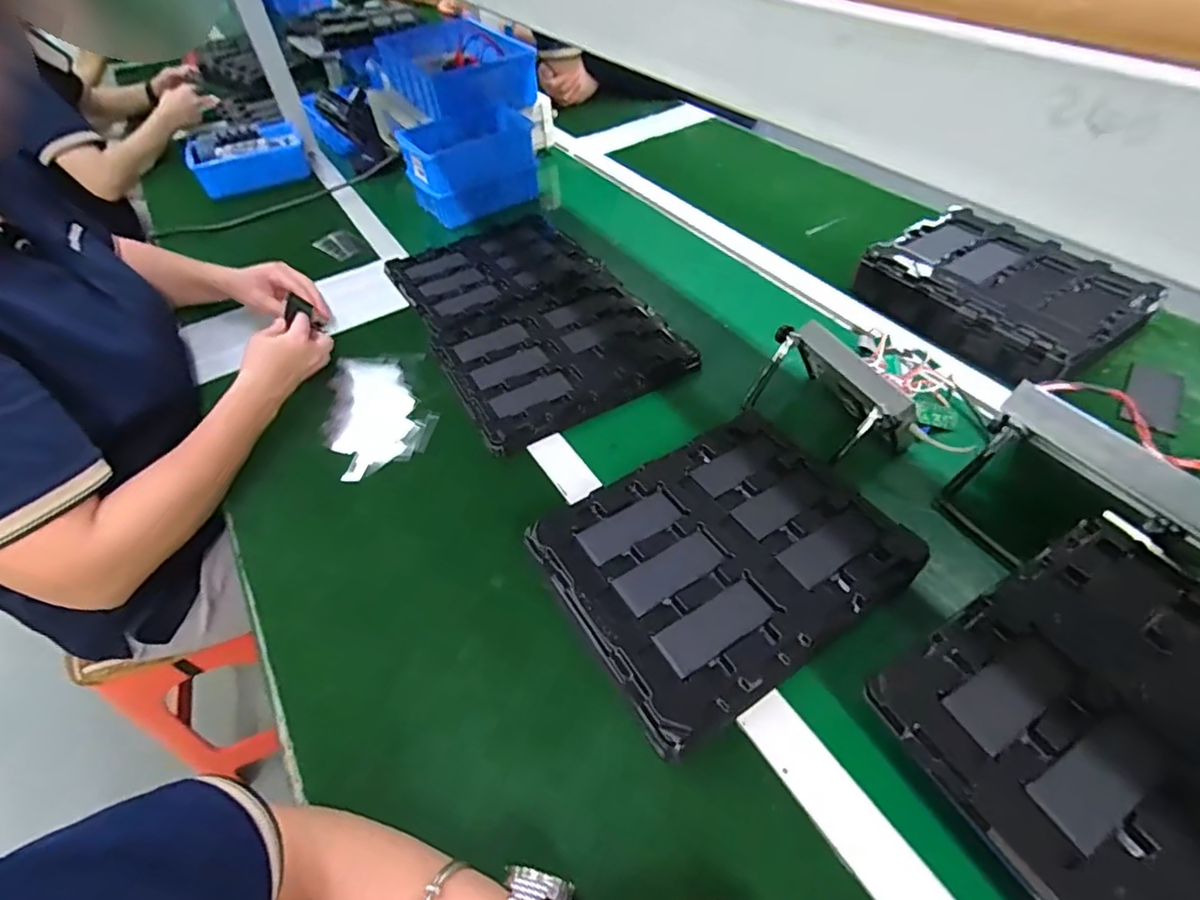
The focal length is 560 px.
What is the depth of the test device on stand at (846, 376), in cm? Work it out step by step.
Endpoints: (771, 358), (909, 441)
Actual span ≈ 17.0 cm
Span in pixels = √((909 - 771)² + (441 - 358)²) = 161 px
Distance = focal length · actual span / span in pixels = 560 · 17.0 / 161 = 59.1 cm
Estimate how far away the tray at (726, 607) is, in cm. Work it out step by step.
Endpoints: (646, 731), (927, 544)
Actual span ≈ 29.6 cm
Span in pixels = √((927 - 646)² + (731 - 544)²) = 338 px
Distance = focal length · actual span / span in pixels = 560 · 29.6 / 338 = 49.0 cm
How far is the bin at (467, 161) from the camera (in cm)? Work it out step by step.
Endpoints: (405, 173), (532, 140)
Actual span ≈ 22.5 cm
Span in pixels = √((532 - 405)² + (173 - 140)²) = 131 px
Distance = focal length · actual span / span in pixels = 560 · 22.5 / 131 = 96.2 cm
